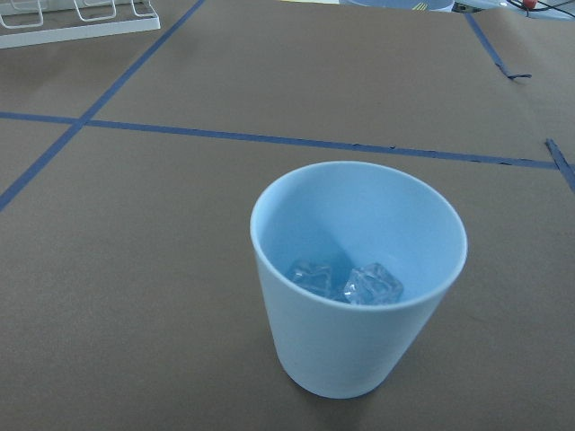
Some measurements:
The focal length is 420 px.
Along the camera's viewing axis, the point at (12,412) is 18.2 cm out.
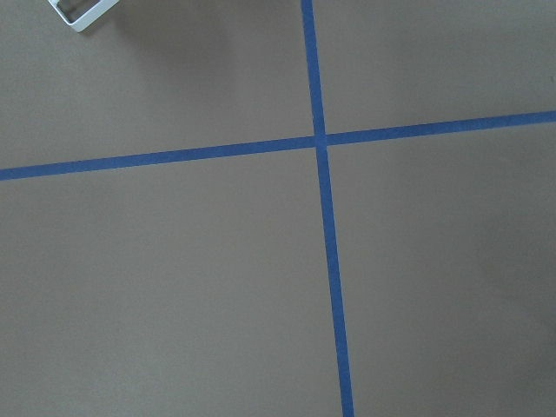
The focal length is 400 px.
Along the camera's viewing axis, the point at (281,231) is 35.7 cm out.
